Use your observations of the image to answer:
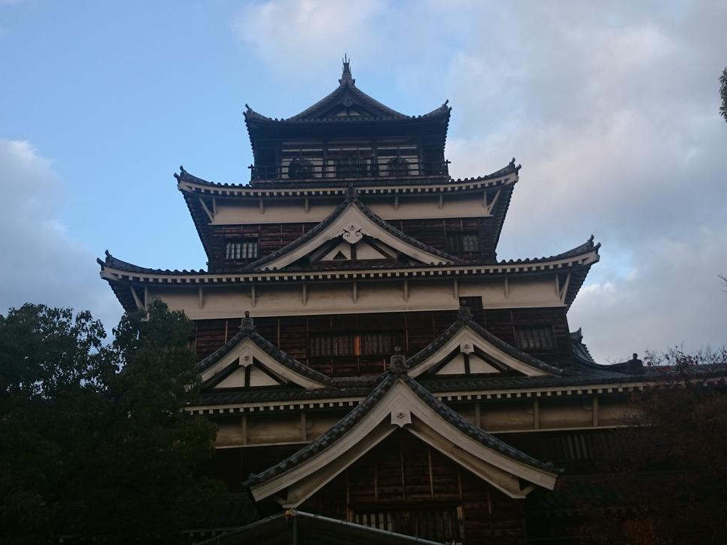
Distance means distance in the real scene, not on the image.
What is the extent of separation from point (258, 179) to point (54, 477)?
1768 cm

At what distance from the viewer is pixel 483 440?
12637 millimetres

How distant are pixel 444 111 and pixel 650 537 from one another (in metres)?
19.9

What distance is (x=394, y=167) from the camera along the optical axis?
88.0ft

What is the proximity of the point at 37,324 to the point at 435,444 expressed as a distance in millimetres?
7881

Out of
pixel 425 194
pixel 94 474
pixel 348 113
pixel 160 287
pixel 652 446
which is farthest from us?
pixel 348 113

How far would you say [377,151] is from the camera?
90.0ft

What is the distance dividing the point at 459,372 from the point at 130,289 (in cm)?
1034

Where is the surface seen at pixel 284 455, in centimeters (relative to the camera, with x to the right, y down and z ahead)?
(-196, 454, 1576)

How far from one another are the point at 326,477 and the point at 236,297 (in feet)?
28.3

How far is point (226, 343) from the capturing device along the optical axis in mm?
17812

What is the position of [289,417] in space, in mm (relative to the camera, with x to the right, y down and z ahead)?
(-1861, 3668, 16066)

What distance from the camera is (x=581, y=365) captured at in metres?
20.0

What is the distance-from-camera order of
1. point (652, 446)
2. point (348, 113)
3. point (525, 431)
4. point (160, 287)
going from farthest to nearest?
point (348, 113) > point (160, 287) > point (525, 431) > point (652, 446)

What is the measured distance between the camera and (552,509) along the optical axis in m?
13.5

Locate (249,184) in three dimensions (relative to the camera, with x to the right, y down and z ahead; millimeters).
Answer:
(-4393, -3417, 24585)

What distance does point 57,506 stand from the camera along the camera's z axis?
9687mm

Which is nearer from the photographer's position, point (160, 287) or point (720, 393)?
point (720, 393)

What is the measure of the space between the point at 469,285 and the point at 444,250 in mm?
3251

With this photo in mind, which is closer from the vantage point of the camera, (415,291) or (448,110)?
(415,291)

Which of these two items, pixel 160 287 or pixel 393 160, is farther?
pixel 393 160

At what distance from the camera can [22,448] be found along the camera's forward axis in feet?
31.9

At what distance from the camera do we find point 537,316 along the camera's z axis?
19933 millimetres
